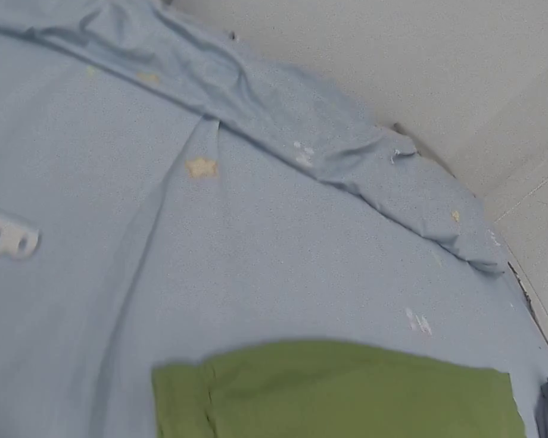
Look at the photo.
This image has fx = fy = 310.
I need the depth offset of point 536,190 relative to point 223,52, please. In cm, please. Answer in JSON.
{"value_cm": 51.2}

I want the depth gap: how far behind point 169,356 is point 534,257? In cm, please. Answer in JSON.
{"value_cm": 68.6}

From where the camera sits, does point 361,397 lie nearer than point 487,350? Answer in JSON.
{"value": true}

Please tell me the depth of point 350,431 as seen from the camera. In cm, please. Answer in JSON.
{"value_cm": 16.3}

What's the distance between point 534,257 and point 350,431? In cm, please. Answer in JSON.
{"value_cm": 110.1}

